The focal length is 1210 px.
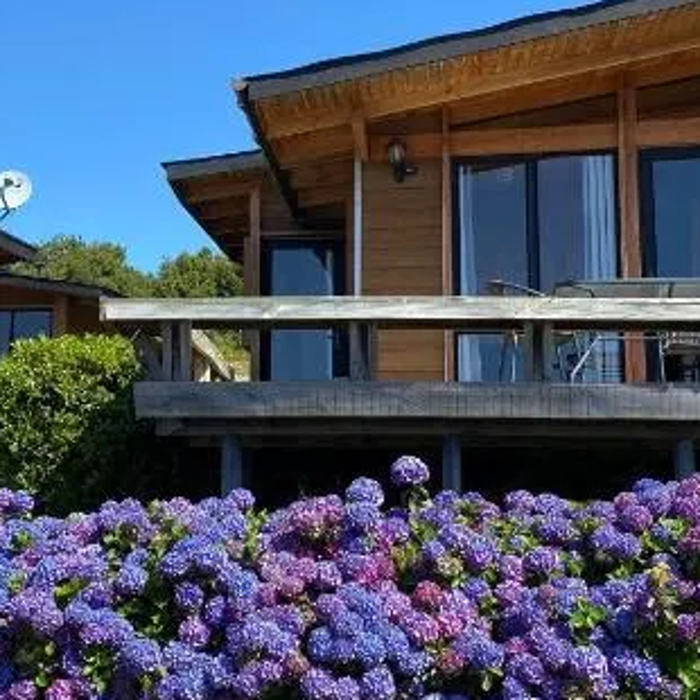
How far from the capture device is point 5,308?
17788 millimetres

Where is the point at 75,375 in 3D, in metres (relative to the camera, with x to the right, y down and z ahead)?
(-2.26, 0.21, 9.92)

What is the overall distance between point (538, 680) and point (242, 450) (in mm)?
3327

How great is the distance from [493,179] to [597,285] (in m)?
2.33

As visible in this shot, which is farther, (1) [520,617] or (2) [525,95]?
(2) [525,95]

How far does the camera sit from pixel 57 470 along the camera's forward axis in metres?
9.29

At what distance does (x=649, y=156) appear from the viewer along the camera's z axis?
9572mm

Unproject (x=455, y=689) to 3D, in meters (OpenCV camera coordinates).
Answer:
(0.39, 1.27, 4.61)

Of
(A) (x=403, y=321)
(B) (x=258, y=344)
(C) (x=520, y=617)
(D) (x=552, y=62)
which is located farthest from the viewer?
(B) (x=258, y=344)

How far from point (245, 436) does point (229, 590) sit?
2.39 m

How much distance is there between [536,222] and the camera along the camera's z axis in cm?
966

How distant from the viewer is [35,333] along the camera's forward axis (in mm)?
17912

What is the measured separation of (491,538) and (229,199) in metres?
9.48

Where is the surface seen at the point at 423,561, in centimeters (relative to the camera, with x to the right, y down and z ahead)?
(30, 85, 497)

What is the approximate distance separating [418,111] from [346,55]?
1140mm

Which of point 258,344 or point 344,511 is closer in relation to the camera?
point 344,511

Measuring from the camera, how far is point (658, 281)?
7.49 m

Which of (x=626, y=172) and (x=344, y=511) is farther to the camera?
(x=626, y=172)

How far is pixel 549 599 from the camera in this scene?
15.6 ft

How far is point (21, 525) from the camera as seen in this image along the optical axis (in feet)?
17.8

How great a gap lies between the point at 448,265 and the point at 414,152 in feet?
3.13

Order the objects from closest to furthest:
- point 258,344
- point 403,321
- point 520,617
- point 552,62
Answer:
point 520,617 < point 403,321 < point 552,62 < point 258,344

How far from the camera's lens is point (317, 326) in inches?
276
